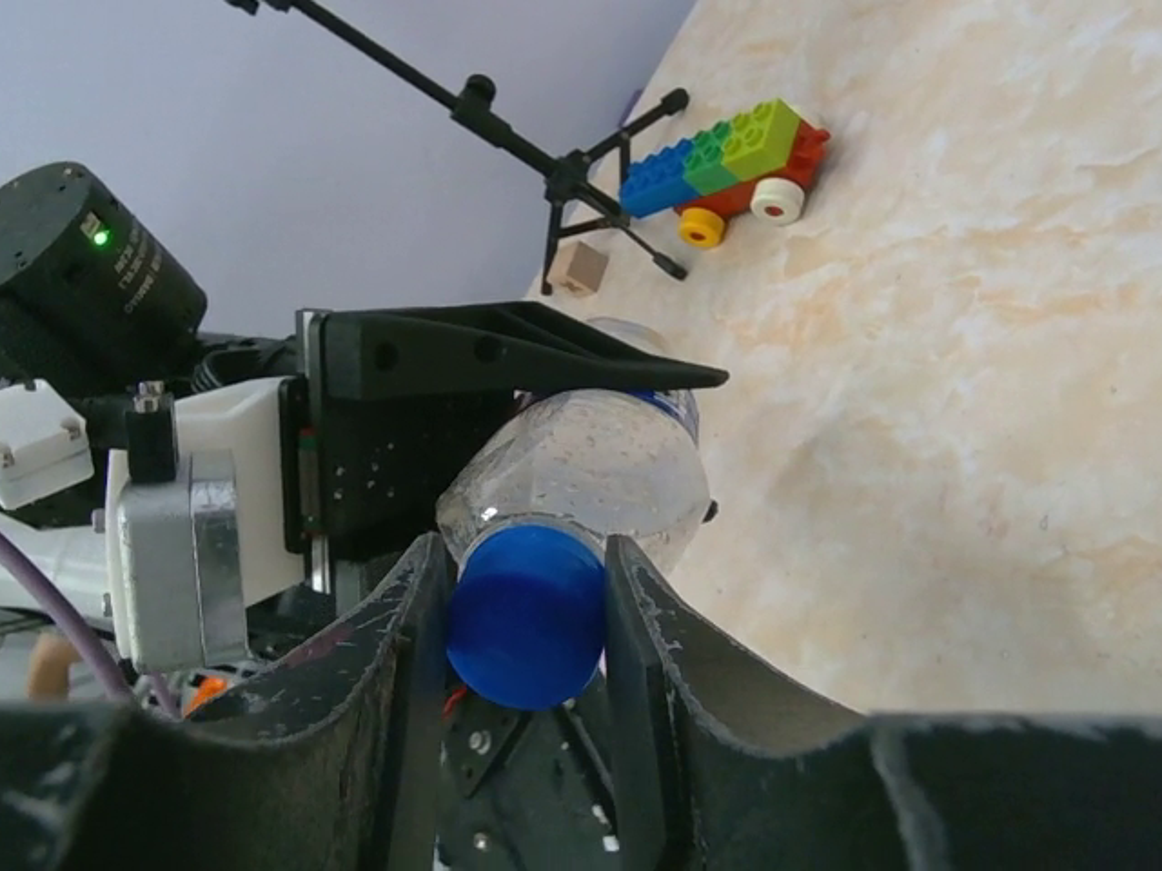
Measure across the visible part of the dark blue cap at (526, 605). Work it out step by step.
Physical size ~ 3.4 cm
Opposite edges: (526, 523), (526, 710)
Size in pixels = 710 - 523 = 187 px
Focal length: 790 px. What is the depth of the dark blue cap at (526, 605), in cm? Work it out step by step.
Distance from the camera = focal length * physical size / size in pixels = 790 * 3.4 / 187 = 14.4 cm
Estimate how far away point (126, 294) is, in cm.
23.2
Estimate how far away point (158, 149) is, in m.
0.63
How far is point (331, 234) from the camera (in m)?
0.69
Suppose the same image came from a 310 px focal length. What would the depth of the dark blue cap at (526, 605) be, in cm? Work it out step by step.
Distance from the camera = focal length * physical size / size in pixels = 310 * 3.4 / 187 = 5.6 cm
